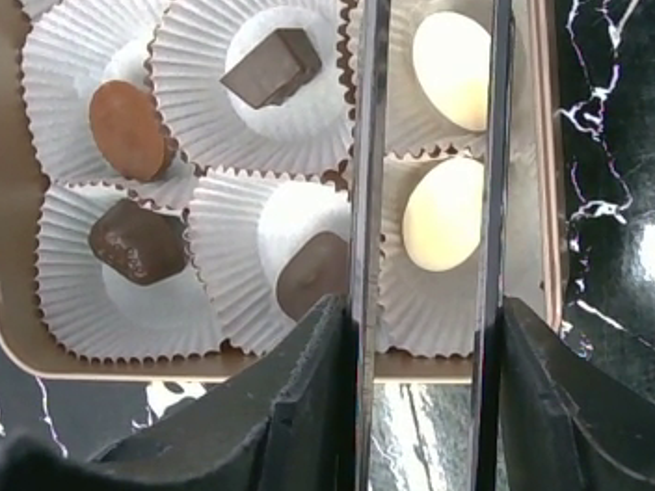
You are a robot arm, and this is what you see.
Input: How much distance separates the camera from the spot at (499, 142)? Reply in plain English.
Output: About 14.3 cm from the camera.
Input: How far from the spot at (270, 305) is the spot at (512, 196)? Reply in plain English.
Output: Approximately 9.3 cm.
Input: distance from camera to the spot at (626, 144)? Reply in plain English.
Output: About 22.8 cm from the camera.
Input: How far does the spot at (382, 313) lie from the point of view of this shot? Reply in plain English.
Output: Around 23.2 cm.
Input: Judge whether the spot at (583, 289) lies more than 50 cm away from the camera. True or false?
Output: False
